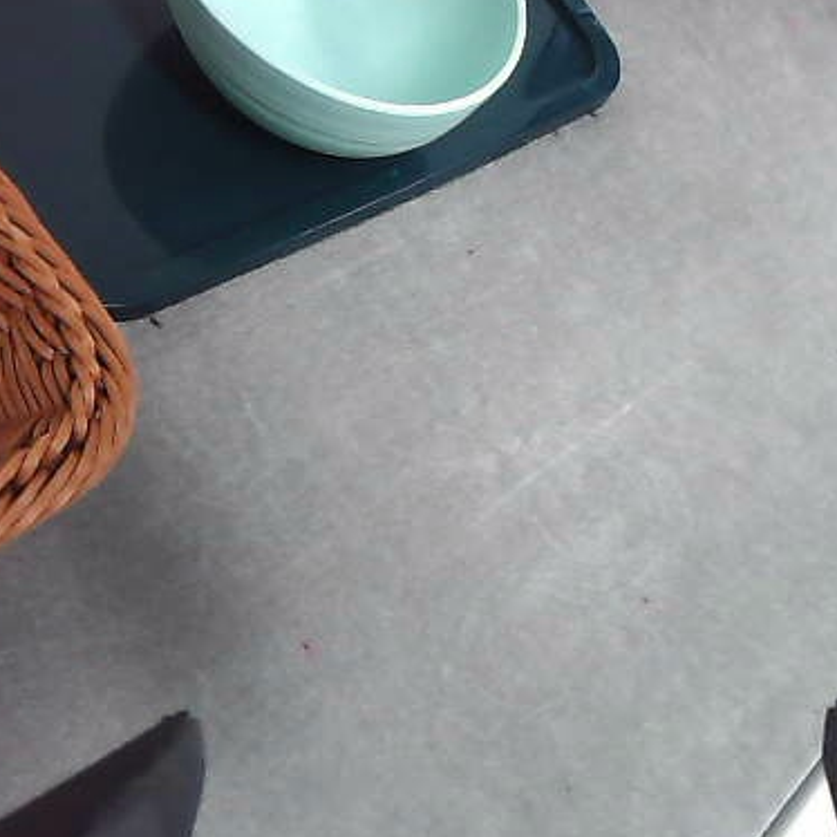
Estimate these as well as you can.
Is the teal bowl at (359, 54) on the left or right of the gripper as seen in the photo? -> Hmm, left.
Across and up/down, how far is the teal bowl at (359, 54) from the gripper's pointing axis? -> Move the gripper 2.4 inches left and 3.6 inches up.
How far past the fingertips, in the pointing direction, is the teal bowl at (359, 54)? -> 12.1 inches from the fingertips.
